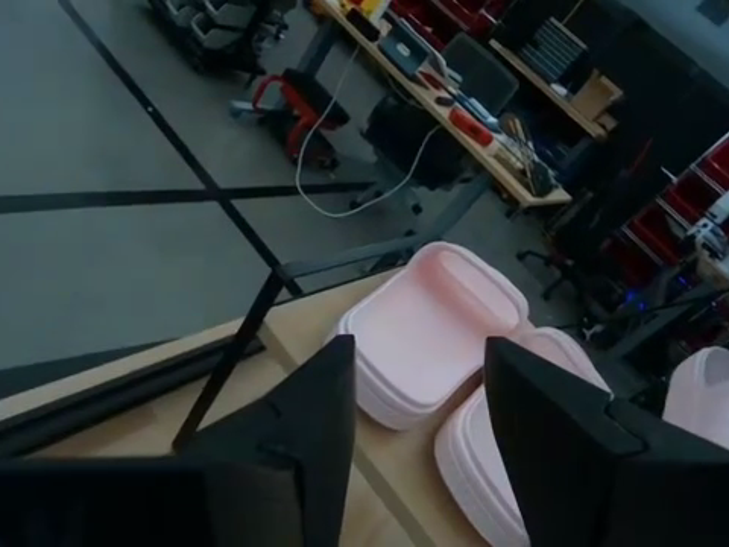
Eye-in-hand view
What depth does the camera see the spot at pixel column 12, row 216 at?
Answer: 152.3cm.
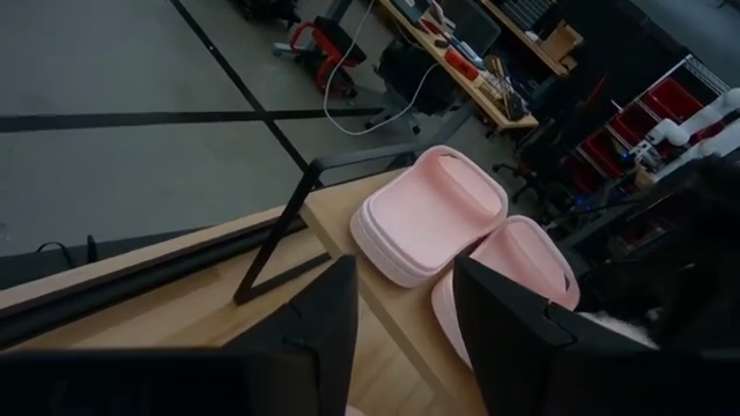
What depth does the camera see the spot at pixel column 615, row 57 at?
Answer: 383.6cm.
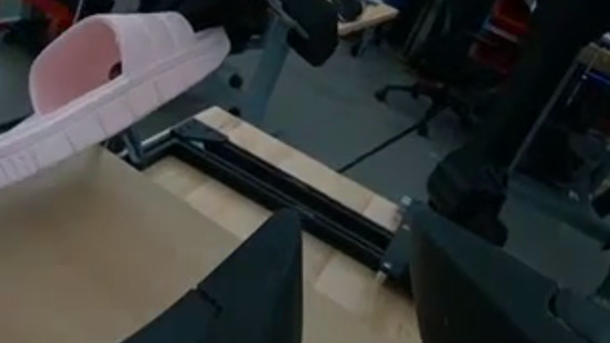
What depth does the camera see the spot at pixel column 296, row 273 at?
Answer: 8.8cm.
